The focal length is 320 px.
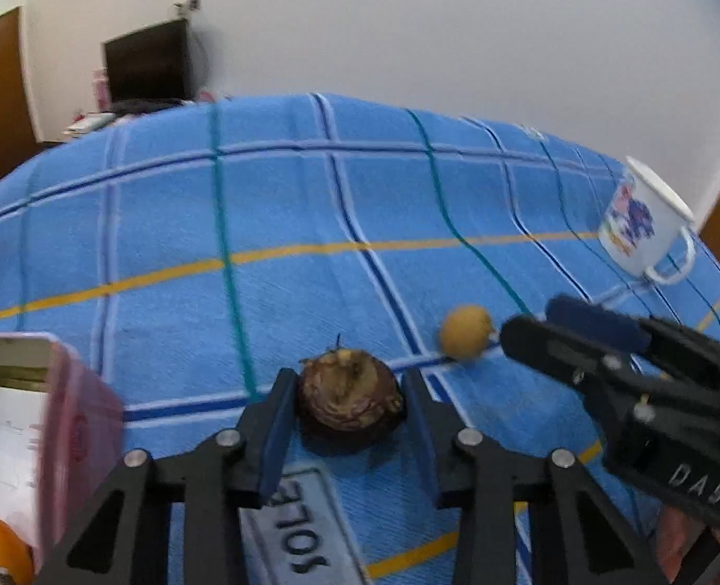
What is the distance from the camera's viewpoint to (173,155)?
16.9 centimetres

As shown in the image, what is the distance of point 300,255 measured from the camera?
0.17 meters

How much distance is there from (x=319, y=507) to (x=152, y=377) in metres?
0.09

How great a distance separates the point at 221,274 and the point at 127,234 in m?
0.07

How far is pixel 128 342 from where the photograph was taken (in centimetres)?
12.5

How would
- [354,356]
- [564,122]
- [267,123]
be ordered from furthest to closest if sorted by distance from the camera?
[564,122] → [267,123] → [354,356]

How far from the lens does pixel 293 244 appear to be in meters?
0.18

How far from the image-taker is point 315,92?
43.36 inches

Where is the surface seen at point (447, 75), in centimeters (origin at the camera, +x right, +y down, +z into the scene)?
(31.3, -76.6, 90.4)

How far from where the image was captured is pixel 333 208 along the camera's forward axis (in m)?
0.20

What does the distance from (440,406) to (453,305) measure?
0.281 feet

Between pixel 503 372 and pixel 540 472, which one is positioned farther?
pixel 503 372

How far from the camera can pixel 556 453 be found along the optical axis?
6.4 cm

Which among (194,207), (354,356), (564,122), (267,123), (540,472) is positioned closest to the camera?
(540,472)

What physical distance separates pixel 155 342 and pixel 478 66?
1189mm

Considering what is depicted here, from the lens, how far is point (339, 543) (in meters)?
0.09

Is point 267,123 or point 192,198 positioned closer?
point 192,198

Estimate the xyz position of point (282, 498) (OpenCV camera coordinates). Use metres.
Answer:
(-0.028, 0.075, 0.096)

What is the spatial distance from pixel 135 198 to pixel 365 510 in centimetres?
20.8

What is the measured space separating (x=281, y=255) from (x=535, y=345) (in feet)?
0.44

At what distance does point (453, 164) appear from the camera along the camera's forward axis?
22.7cm

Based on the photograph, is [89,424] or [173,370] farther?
[173,370]

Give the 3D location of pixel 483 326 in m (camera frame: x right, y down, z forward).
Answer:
(0.055, 0.015, 0.134)
